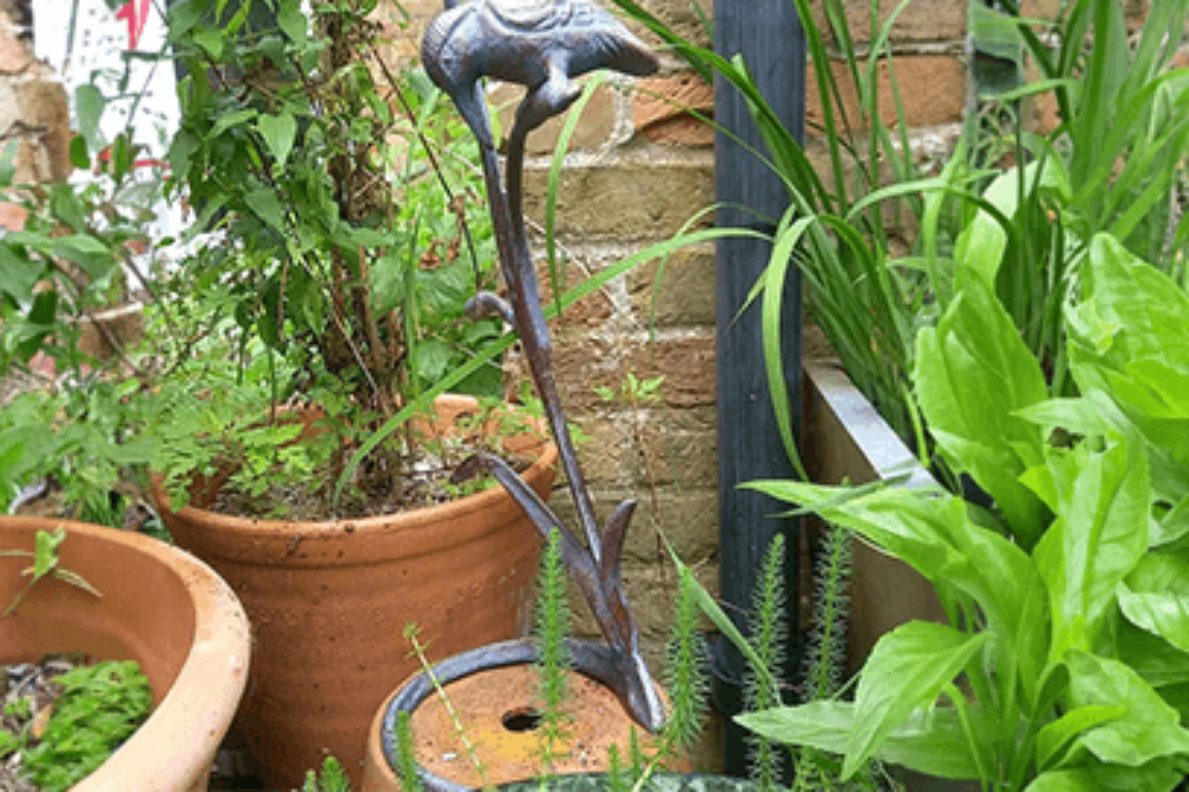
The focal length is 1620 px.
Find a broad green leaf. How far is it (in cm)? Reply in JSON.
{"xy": [947, 562], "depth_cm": 87.0}
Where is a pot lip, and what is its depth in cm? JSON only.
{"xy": [357, 521], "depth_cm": 128.3}
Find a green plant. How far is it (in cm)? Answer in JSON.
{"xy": [553, 650], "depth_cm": 95.2}
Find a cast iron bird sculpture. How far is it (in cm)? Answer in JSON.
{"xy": [544, 71], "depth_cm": 99.2}
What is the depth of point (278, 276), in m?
1.342
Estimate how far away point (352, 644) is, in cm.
132.5
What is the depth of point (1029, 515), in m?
0.960
